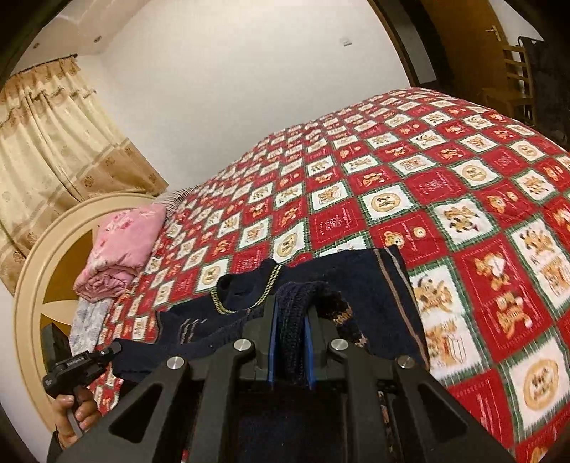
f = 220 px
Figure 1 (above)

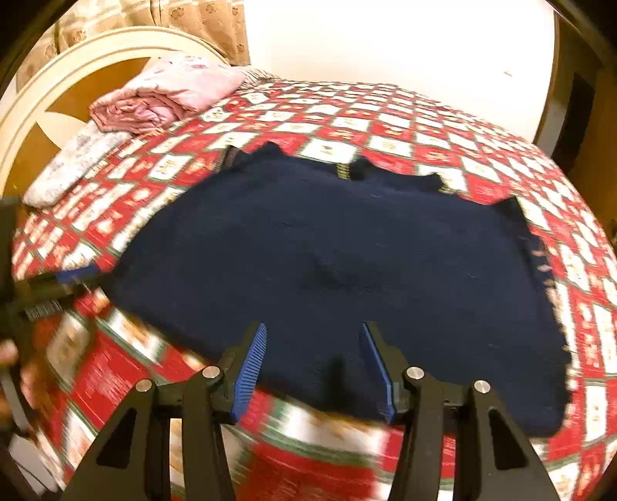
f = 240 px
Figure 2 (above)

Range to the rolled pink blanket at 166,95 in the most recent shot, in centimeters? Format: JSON {"result_cm": 50.0}
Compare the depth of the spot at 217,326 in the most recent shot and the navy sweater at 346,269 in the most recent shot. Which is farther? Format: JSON {"result": "navy sweater at 346,269 in the most recent shot"}
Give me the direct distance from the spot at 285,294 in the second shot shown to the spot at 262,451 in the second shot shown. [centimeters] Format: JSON {"result_cm": 11.9}
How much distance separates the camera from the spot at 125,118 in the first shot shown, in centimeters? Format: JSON {"result_cm": 138.4}
